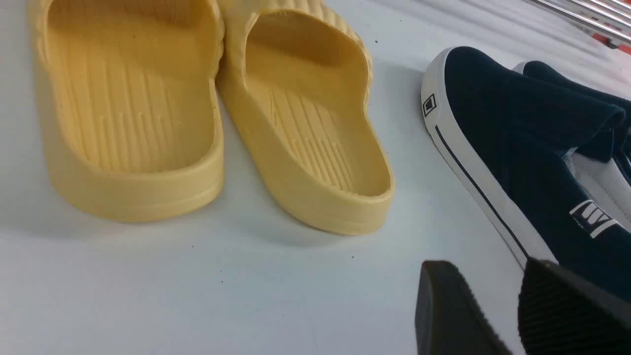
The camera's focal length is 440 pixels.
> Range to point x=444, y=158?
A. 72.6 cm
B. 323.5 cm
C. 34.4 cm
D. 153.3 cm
C.
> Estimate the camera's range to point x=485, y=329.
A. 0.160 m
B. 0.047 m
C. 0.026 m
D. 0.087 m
D.
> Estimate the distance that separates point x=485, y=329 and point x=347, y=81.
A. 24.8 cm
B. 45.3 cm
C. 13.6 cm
A.
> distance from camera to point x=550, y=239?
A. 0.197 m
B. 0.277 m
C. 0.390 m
B.
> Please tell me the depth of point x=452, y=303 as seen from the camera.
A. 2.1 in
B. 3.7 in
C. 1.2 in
B.
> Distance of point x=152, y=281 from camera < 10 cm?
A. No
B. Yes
A.
